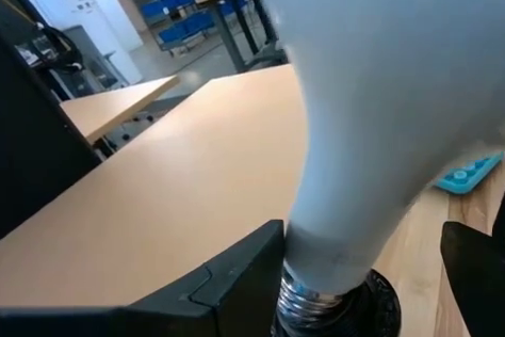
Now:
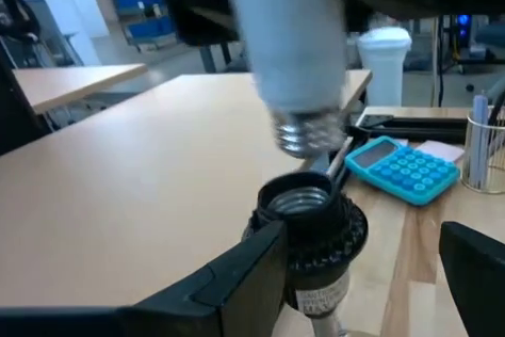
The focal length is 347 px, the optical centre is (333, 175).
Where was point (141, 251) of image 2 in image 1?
hidden
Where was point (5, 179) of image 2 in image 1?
[76, 211]
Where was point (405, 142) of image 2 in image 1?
hidden
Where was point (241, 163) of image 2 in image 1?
[278, 168]
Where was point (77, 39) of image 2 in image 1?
[116, 57]
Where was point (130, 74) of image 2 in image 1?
[165, 87]
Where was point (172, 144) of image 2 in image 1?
[211, 156]
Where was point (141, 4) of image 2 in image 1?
[166, 10]
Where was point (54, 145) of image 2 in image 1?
[114, 169]
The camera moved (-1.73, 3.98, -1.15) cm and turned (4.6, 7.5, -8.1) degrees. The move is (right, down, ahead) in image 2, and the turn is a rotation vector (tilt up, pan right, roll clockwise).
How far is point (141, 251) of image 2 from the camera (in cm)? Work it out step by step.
Same point in image 1: hidden, so can't triangulate
Depth ≈ 44.7 cm
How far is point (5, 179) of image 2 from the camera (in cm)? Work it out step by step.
Same point in image 1: (76, 211)
Lens distortion: small
Without the rotation = (76, 211) rotated by (-4.6, -7.5, 8.1) degrees = (-10, 200)
Shift in y = 200 − 179 = 21 px
Pixels from centre = 200 − 175 = 25 px
Depth = (focal length × move down − pixels from centre × move ahead) ÷ shift = (347 × 3.98 − 25 × (-1.15)) ÷ 21 = (1381.06 − (-28.75)) ÷ 21 = 1409.81 ÷ 21 = 67.1 cm
